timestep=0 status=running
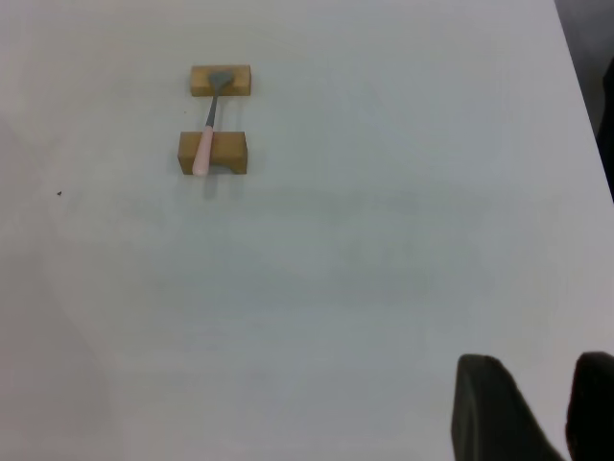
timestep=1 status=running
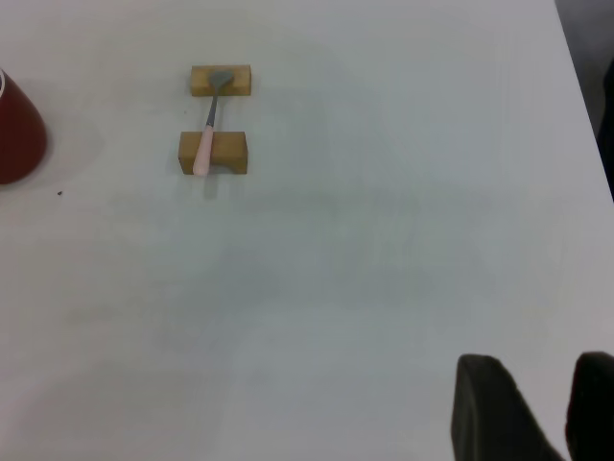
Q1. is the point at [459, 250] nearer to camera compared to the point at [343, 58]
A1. yes

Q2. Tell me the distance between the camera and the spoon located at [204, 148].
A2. 52.5 cm

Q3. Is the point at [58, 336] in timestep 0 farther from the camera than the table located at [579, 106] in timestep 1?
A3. no

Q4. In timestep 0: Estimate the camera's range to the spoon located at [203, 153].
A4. 52.1 cm

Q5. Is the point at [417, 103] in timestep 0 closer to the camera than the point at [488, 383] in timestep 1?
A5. no

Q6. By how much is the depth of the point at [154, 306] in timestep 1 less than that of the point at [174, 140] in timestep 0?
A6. 8.5 cm

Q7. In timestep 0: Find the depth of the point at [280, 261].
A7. 52.0 cm

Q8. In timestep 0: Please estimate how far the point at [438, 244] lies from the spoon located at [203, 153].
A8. 22.6 cm

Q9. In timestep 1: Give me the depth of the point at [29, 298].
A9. 50.6 cm

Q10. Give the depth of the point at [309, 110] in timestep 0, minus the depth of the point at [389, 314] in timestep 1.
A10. 10.8 cm

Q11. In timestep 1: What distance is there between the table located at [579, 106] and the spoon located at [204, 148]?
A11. 38.2 cm

